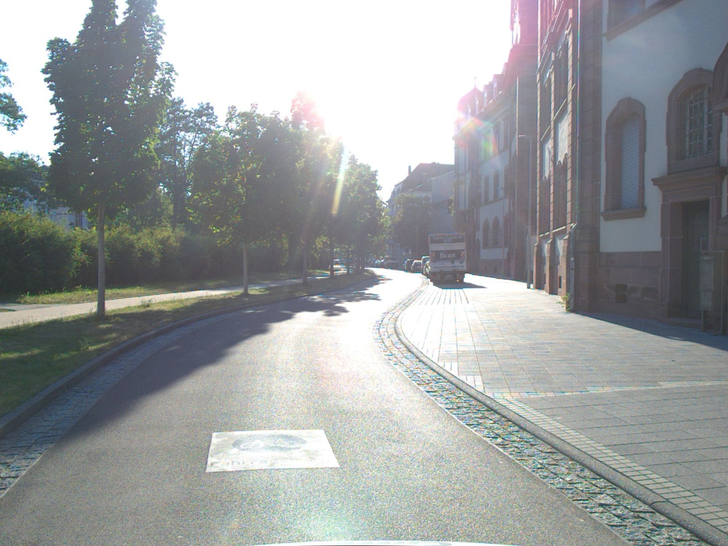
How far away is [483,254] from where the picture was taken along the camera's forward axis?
242ft

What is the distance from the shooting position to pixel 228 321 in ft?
56.8

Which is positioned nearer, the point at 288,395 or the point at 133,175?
the point at 288,395

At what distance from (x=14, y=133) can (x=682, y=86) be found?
52394mm

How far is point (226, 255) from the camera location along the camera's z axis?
146ft

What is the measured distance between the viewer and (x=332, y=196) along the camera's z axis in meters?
36.4

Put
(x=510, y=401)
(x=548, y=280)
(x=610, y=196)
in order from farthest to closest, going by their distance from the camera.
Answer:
(x=548, y=280)
(x=610, y=196)
(x=510, y=401)

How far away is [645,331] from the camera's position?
13.8 metres

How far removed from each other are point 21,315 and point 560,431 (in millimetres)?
13847

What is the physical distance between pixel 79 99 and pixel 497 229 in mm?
57266

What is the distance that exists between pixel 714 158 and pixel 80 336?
497 inches

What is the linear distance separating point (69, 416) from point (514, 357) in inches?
258

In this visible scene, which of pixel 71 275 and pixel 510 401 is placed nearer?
pixel 510 401

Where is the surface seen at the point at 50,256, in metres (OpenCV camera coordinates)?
(-10.58, -0.53, 24.65)

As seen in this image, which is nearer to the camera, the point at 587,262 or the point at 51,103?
the point at 51,103

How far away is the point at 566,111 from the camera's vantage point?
27.5 m

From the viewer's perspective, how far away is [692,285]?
52.0 ft

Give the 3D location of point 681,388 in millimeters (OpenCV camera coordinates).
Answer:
(3618, 1252, 8419)

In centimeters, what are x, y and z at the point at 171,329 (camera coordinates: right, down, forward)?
(-407, 115, 1553)

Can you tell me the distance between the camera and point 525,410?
7646 millimetres

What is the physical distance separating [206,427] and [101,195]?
10.5 m

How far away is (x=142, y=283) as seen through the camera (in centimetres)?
3126

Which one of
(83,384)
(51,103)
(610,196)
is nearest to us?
(83,384)
